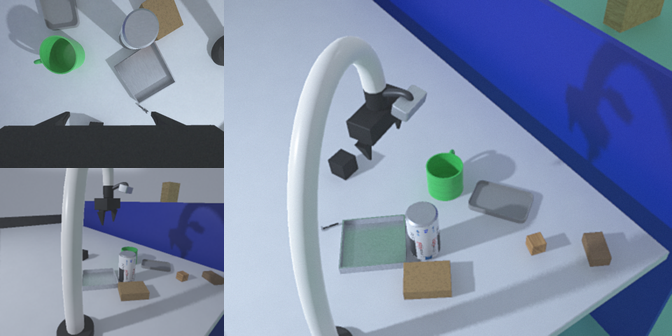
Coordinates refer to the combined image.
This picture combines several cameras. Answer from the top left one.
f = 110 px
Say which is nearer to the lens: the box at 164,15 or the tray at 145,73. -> The box, by the look of it.
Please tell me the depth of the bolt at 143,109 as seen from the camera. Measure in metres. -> I'd estimate 0.366 m.
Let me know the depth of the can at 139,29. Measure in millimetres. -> 196 mm from the camera.
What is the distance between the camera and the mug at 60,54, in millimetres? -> The camera is 323 mm from the mug at 60,54.
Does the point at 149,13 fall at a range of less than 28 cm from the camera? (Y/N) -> Y
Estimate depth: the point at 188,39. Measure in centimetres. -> Around 31.3 cm.
